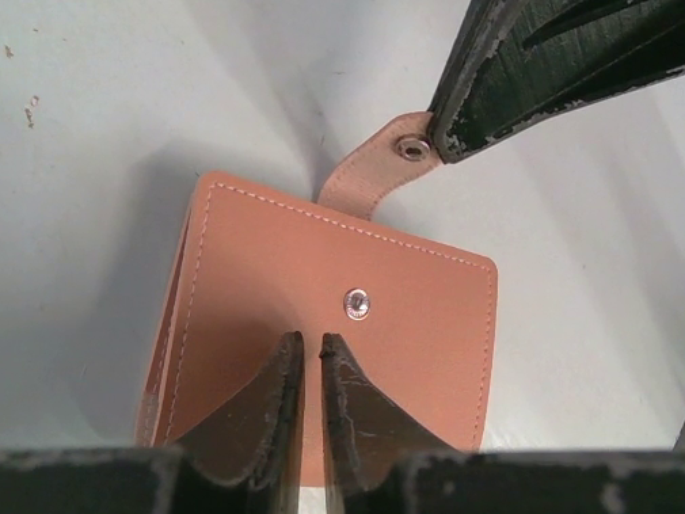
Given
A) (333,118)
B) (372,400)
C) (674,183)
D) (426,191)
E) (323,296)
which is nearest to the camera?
(372,400)

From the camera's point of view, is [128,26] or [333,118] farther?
[333,118]

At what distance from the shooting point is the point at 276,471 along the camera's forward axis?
0.066 meters

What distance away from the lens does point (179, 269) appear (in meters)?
0.140

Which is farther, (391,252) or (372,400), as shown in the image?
(391,252)

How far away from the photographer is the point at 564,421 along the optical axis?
0.830 ft

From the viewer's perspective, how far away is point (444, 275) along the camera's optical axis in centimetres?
18.1

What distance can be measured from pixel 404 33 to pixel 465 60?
8.5cm

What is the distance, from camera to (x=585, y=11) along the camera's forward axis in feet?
0.452

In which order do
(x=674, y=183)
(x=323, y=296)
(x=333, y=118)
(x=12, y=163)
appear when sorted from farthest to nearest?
(x=674, y=183) → (x=333, y=118) → (x=323, y=296) → (x=12, y=163)

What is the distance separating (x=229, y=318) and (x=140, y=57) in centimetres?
7.7

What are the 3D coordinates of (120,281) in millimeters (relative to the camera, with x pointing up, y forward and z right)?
(-6, 147, -57)

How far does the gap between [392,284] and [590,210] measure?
16.0 cm

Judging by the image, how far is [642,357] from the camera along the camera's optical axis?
0.300 meters

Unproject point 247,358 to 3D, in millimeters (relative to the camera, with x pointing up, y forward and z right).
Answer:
(-25, 143, -24)

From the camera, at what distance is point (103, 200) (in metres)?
0.147

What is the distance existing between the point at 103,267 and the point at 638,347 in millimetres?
264

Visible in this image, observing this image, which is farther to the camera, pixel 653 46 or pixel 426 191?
pixel 426 191

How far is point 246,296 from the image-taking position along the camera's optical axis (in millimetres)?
145

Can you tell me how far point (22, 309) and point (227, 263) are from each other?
0.160ft

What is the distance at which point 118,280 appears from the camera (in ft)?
0.481

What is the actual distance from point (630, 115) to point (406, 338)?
0.230 metres

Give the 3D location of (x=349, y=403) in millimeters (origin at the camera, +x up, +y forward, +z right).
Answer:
(-24, 95, 1)
